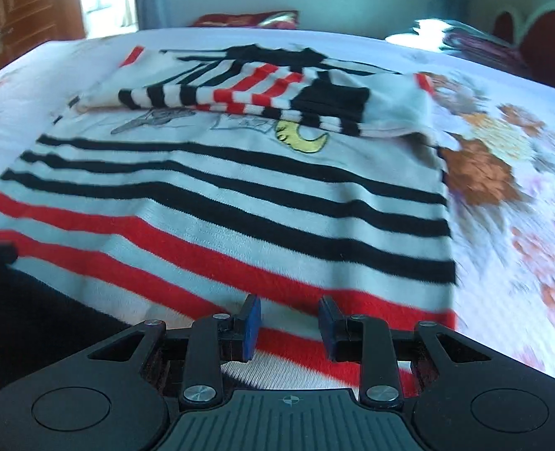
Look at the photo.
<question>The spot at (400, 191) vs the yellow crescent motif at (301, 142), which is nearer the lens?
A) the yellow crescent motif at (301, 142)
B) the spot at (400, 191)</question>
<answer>B</answer>
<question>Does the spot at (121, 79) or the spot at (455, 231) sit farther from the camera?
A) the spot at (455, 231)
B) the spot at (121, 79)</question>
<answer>B</answer>
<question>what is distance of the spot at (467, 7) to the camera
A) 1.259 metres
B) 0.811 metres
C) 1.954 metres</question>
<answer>A</answer>
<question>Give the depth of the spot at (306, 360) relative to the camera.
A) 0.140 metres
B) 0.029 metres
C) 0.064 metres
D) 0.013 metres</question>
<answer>A</answer>
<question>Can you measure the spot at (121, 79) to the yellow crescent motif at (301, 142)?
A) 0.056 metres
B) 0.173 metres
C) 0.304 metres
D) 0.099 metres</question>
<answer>C</answer>
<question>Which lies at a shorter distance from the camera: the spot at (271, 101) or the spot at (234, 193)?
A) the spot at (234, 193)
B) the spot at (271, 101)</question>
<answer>A</answer>
